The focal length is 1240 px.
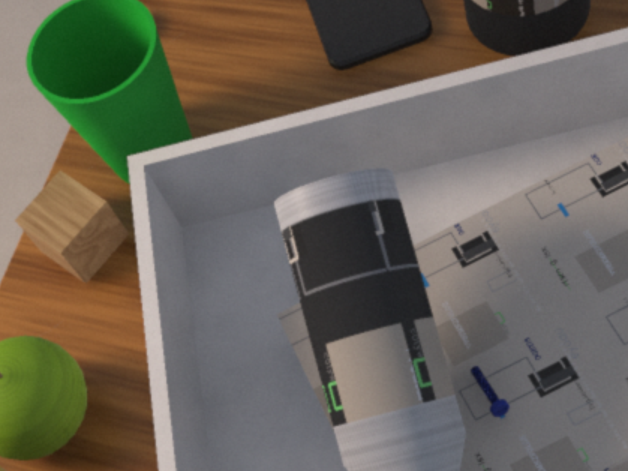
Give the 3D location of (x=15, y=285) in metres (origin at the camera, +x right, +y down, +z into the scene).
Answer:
(-0.183, 0.031, 0.754)

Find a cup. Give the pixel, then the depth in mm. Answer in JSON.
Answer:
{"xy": [101, 62], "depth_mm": 743}

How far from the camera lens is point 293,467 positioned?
659 mm

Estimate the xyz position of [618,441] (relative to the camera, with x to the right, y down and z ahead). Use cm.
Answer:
(14.7, 10.0, 60.4)

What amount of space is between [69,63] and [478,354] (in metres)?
0.294

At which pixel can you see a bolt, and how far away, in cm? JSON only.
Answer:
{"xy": [489, 392], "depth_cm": 61.9}

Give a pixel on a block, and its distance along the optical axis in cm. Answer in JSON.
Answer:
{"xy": [72, 227], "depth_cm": 71.6}

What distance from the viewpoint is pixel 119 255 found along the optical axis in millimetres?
749

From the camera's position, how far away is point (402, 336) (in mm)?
572

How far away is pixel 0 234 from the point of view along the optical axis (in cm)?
181.0

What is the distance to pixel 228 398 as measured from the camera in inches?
27.01

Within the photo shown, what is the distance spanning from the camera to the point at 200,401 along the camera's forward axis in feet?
2.236

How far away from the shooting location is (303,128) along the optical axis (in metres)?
0.678

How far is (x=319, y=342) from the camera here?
58.5 centimetres
